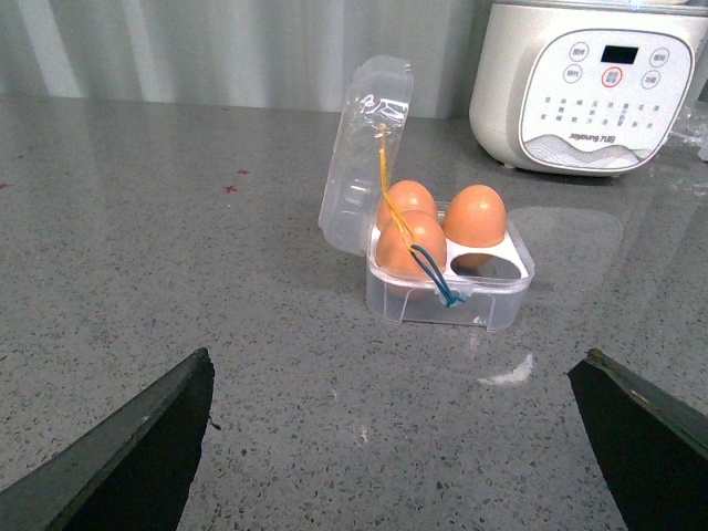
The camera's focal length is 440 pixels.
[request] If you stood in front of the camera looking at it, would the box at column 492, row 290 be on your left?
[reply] Yes
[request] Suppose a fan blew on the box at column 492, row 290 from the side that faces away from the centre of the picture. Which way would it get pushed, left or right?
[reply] Left
